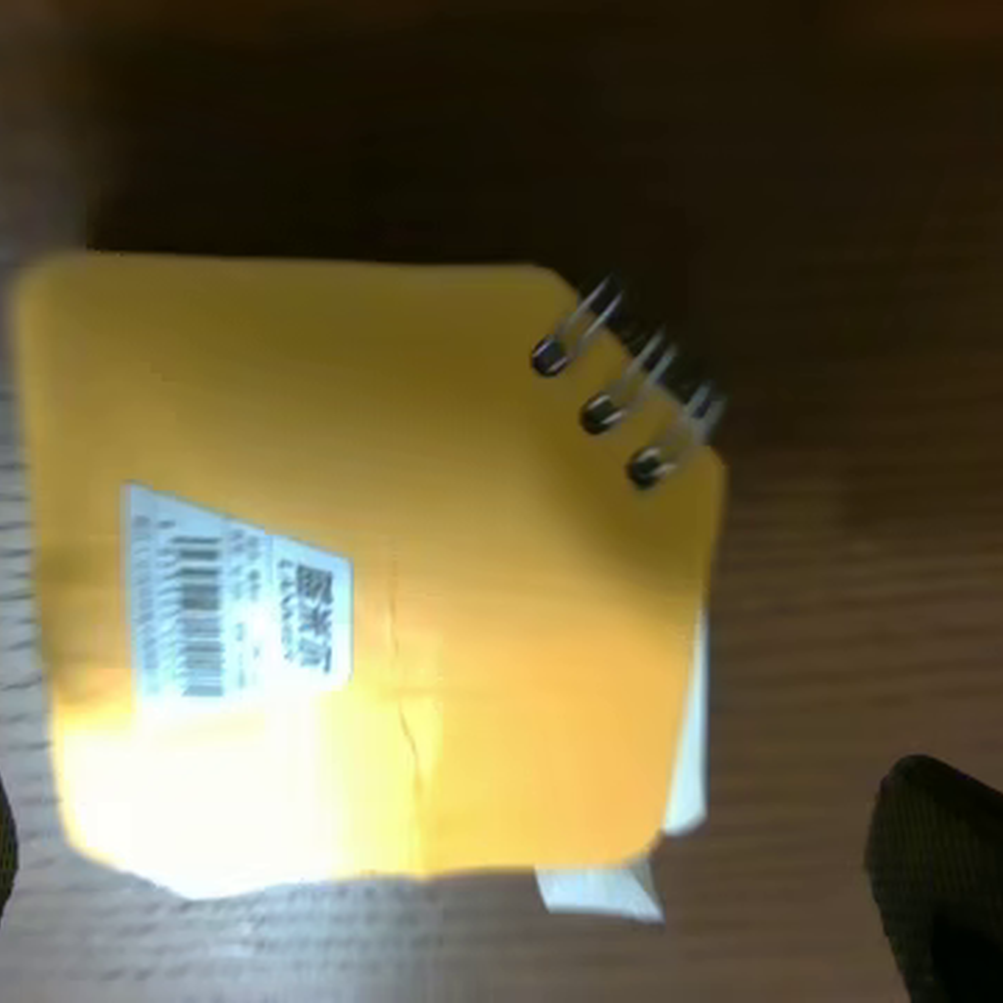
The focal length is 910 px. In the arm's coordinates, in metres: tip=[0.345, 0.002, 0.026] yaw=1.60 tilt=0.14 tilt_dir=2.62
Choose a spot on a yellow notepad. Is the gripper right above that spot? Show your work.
Yellow notepad: pixel (371, 583)
Where the gripper would land: (424, 737)
Error right in the picture ≈ -0.006 m
Error up in the picture ≈ 0.021 m
Picture right, in the arm's axes = (cos(yaw), sin(yaw)) = (cos(1.60), sin(1.60)) = (-0.029, 1.000)
Picture up, in the arm's axes = (-sin(yaw), cos(yaw)) = (-1.000, -0.029)
Move = error right × picture right + error up × picture up = -0.006 × (-0.029, 1.000) + 0.021 × (-1.000, -0.029) = (-0.021, -0.007) m
Goal = tip + move = (0.345, 0.002) + (-0.021, -0.007) = (0.324, -0.005) m
Distance to move = √((-0.021)² + (-0.007)²) = 0.022 m
Lined up (within 0.02 m)? 0.022 ≥ 0.02, so no
